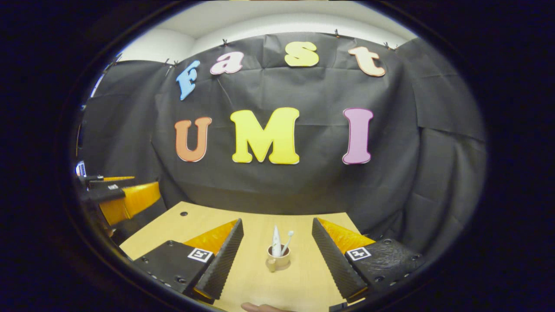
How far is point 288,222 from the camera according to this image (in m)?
0.657

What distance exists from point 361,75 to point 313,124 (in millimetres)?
492

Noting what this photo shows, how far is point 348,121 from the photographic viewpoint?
600mm

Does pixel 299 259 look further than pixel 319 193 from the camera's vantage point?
No

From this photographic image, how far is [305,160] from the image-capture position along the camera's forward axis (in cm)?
66.8

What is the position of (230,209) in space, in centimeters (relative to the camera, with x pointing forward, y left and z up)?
(74.6, 28.3, -34.0)

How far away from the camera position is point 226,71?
2.188ft

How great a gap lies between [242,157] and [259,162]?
9.6 centimetres

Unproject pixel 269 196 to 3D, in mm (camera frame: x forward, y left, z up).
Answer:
(719, 45, -220)

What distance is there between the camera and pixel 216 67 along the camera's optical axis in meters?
0.666

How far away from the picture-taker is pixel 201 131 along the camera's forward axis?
71.2 centimetres

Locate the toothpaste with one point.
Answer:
[275, 242]

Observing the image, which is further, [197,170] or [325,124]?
[197,170]

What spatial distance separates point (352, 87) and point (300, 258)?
0.955 m

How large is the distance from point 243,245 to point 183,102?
1.023 meters

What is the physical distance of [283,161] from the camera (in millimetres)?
689

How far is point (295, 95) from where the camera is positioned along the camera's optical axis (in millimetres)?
642

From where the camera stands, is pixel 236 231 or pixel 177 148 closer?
pixel 236 231
